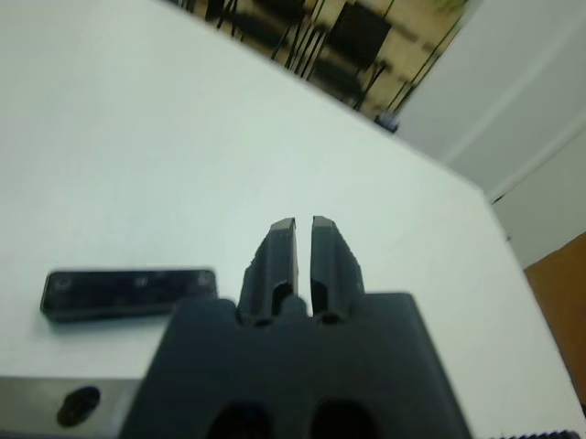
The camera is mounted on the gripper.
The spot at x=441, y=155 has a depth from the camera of 2.548 meters.
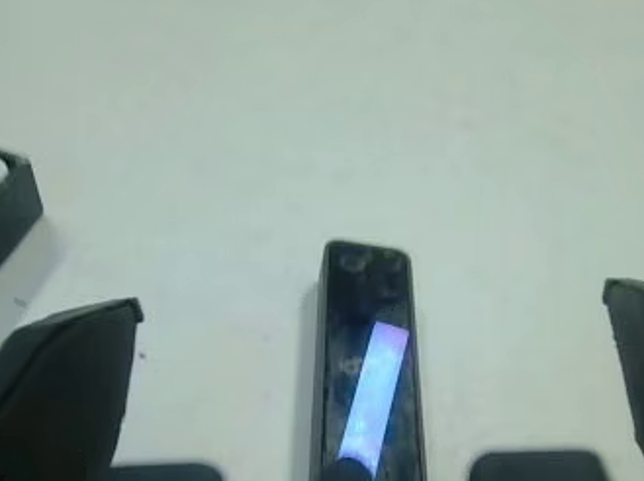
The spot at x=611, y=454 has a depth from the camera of 0.160 meters.
